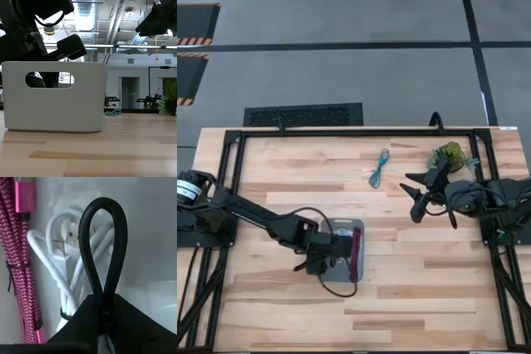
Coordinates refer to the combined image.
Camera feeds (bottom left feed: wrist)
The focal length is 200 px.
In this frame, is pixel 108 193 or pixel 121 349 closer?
pixel 121 349

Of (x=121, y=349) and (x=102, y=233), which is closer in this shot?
(x=121, y=349)

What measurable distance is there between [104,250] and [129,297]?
0.116 feet

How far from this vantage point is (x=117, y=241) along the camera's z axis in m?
0.088

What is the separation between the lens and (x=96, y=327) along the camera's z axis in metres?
0.070

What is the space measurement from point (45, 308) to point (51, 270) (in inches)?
2.14

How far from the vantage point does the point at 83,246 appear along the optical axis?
93mm

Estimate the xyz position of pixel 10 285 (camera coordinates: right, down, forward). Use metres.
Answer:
(-0.063, 0.016, 0.161)

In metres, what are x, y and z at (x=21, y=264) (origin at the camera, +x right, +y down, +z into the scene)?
(-0.047, -0.001, 0.140)

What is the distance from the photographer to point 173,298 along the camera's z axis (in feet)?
0.376

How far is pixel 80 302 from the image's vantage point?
12.5cm

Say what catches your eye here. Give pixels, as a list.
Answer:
- maroon cable (19, 255)
- black cable (102, 243)
- white cable (65, 249)

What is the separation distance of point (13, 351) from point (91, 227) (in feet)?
0.298

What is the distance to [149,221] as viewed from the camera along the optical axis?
0.340ft

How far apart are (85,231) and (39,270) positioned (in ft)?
0.223

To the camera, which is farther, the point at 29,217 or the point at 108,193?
the point at 29,217

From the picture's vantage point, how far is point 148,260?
0.367ft

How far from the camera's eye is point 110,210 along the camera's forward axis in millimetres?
87
